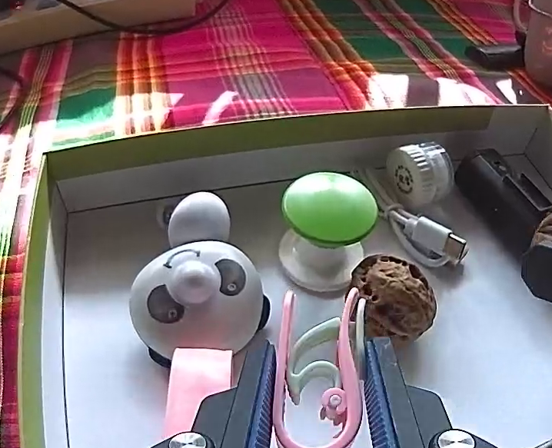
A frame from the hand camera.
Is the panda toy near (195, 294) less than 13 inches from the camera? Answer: Yep
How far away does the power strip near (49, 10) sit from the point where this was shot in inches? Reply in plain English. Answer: The camera sees the power strip near (49, 10) at a depth of 12 inches.
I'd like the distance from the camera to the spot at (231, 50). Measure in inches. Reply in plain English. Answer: Seen from the camera, the spot at (231, 50) lies at a depth of 11 inches.
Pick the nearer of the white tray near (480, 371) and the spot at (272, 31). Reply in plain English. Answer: Weighing the white tray near (480, 371) against the spot at (272, 31) for camera distance, the nearer is the white tray near (480, 371).
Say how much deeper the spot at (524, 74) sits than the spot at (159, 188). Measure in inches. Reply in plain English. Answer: The depth offset of the spot at (524, 74) relative to the spot at (159, 188) is 5 inches.
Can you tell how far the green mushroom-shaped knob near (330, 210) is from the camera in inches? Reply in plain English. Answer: From where the picture was taken, the green mushroom-shaped knob near (330, 210) is about 6 inches away.
